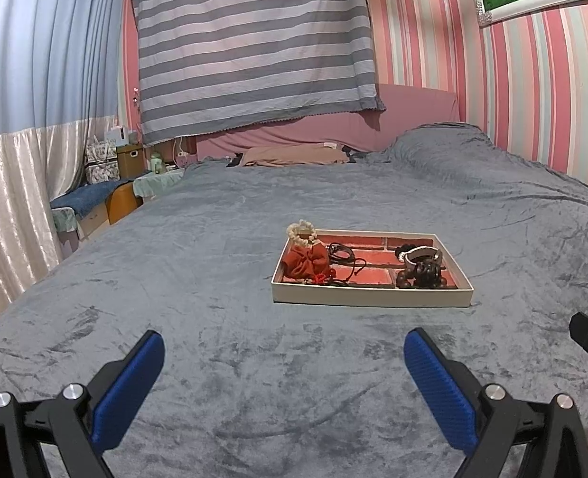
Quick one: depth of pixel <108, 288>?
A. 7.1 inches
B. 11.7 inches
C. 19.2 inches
C. 19.2 inches
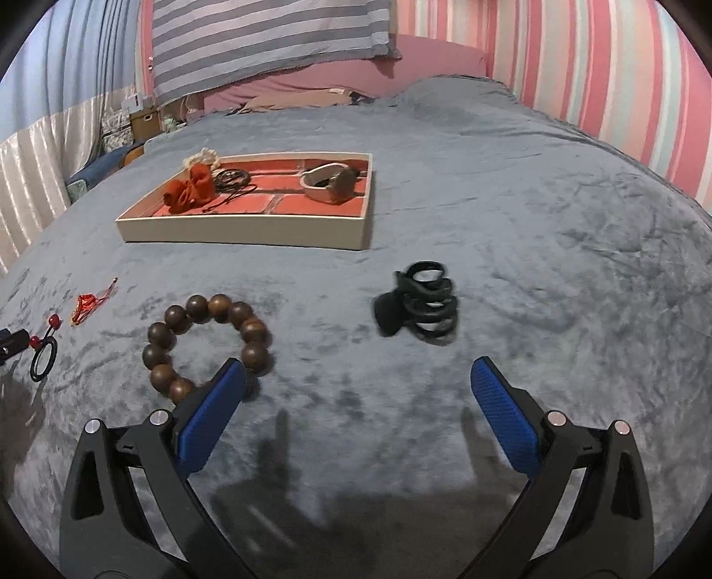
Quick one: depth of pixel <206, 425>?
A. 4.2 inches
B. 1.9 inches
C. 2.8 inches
C. 2.8 inches
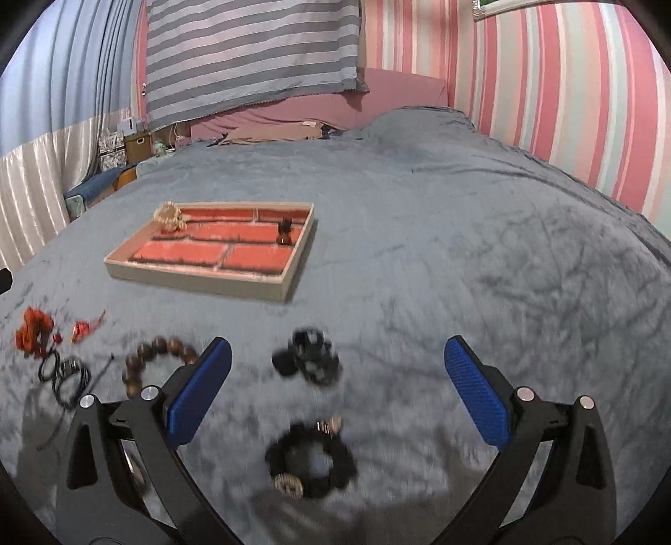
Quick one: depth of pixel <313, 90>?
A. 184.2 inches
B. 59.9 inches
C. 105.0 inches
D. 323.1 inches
B. 59.9 inches
